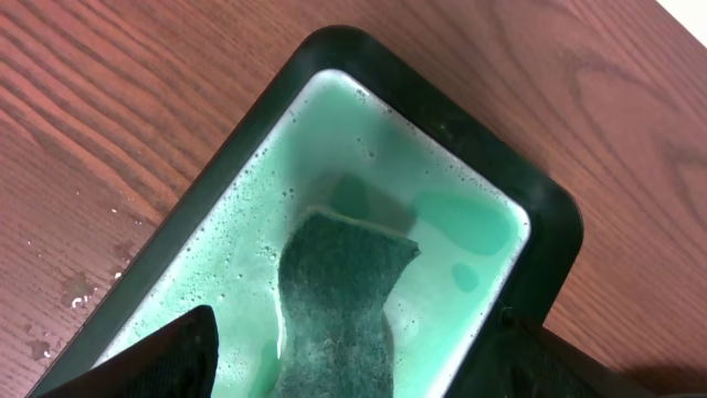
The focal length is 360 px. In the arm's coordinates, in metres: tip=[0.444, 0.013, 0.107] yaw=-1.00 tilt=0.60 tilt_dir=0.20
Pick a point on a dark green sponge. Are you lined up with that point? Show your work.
Dark green sponge: at (344, 278)
Where the gripper would land if it went straight down: (312, 285)
Offset right in the image ≈ 0.015 m
Offset up in the image ≈ 0.003 m
Image right, in the arm's axes = (cos(yaw), sin(yaw)) = (cos(-1.00), sin(-1.00)) = (0.540, -0.841)
Image up, in the arm's axes = (-sin(yaw), cos(yaw)) = (0.841, 0.540)
Move = offset right * image right + offset up * image up = 0.015 * (0.540, -0.841) + 0.003 * (0.841, 0.540) = (0.011, -0.011) m
Target = tip + move = (0.444, 0.013) + (0.011, -0.011) = (0.455, 0.002) m
Length of the move = sqrt(0.011^2 + (-0.011)^2) = 0.016 m
Lined up (within 0.02 m)? 0.016 < 0.02, so yes
